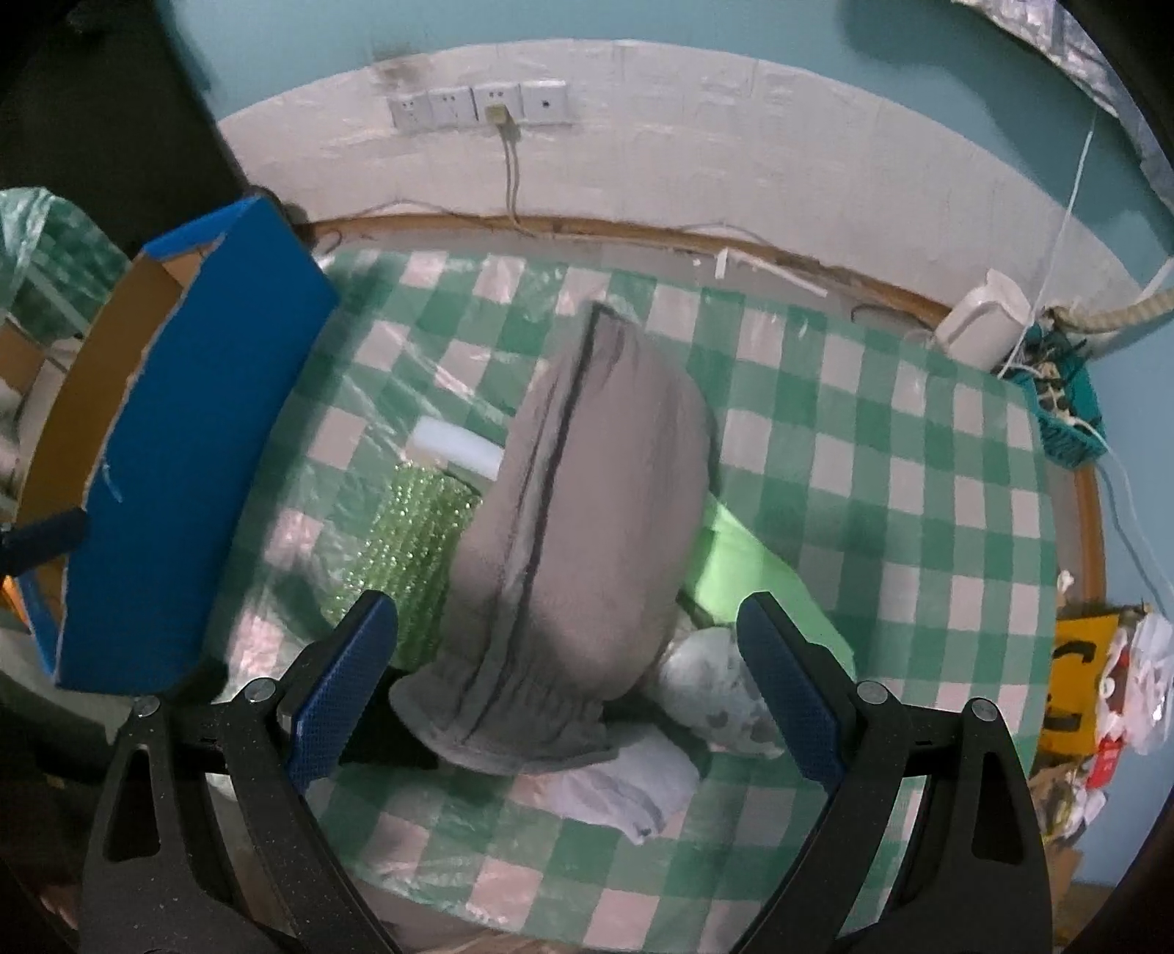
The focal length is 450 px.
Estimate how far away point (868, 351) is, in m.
0.251
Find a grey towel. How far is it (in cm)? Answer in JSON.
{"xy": [569, 564], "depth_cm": 16.4}
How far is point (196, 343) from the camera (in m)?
0.185
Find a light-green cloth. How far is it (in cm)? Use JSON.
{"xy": [731, 568], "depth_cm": 22.6}
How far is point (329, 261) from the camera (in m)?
0.314
